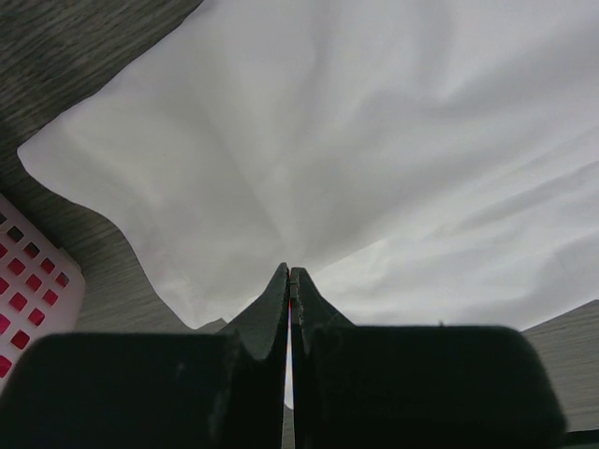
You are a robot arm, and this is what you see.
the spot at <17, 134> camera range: 6.6 inches.
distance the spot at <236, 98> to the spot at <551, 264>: 6.5 inches.
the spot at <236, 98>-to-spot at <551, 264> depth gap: 1.1 inches.
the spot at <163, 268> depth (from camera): 7.5 inches.
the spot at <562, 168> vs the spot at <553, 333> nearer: The spot at <562, 168>.
